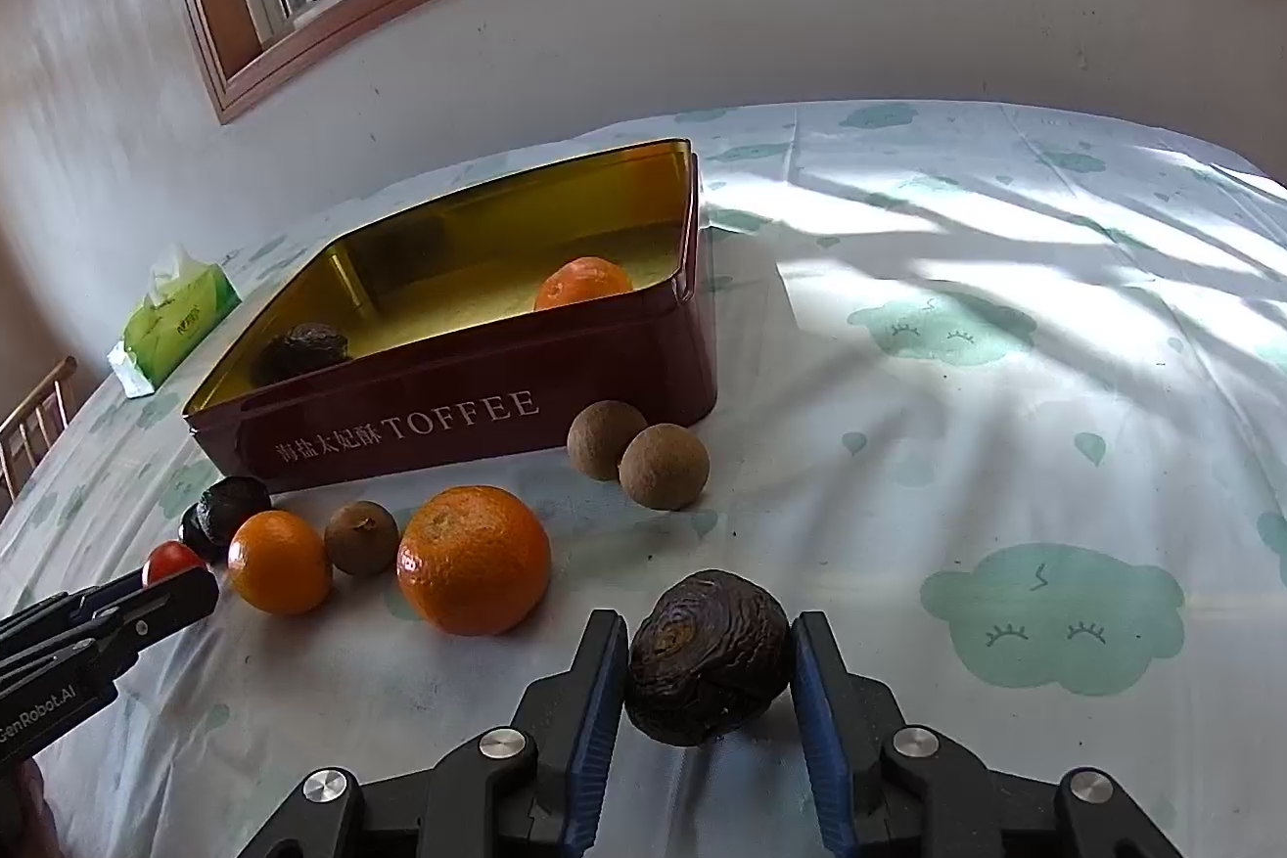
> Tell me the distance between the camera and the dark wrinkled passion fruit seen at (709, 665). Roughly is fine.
11 cm
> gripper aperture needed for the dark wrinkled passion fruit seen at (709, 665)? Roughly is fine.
4 cm
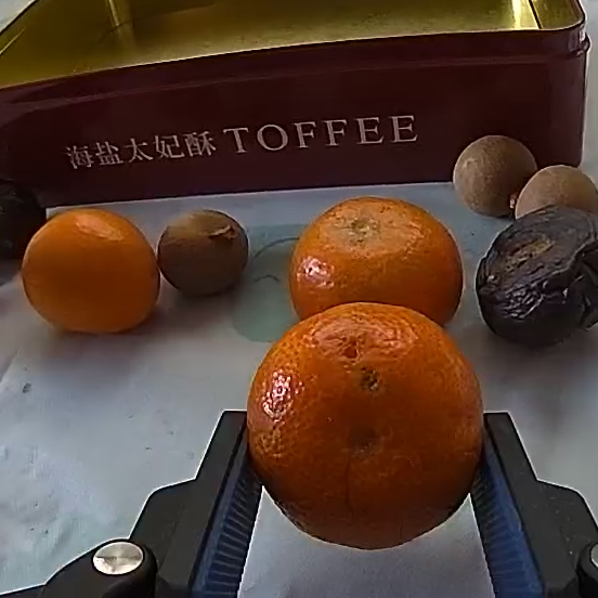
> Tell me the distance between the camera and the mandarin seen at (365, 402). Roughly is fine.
10 cm
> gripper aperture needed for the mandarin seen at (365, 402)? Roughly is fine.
4 cm
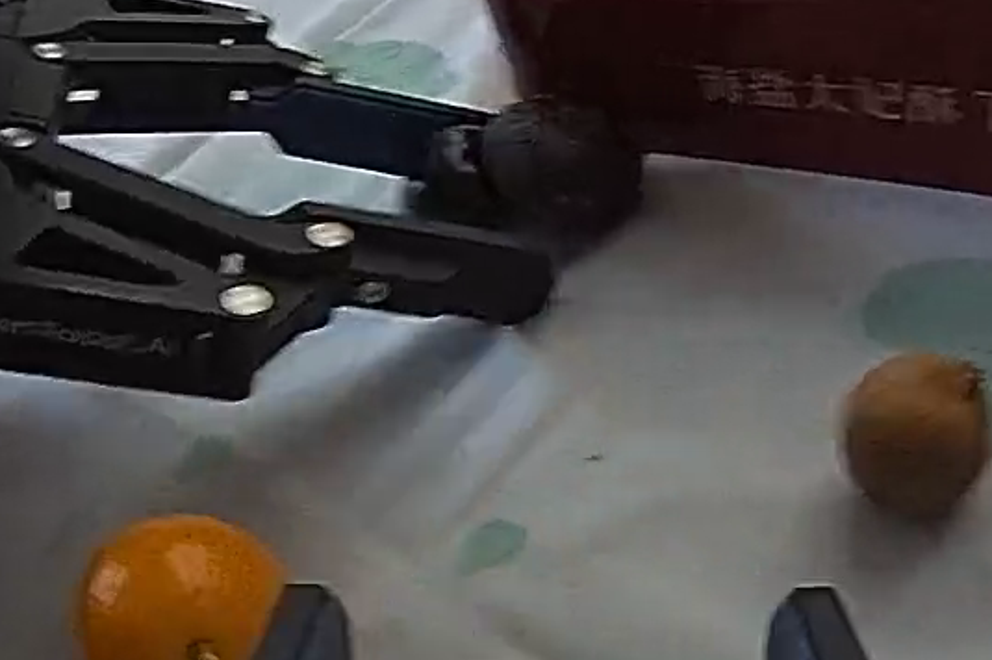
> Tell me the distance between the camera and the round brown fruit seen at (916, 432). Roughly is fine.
16 cm
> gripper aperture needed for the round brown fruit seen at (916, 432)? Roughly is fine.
2 cm
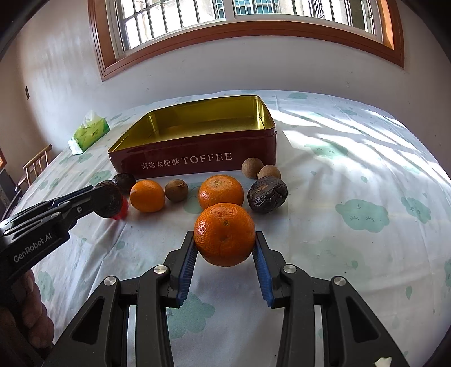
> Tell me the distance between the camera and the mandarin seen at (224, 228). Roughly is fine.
10 cm
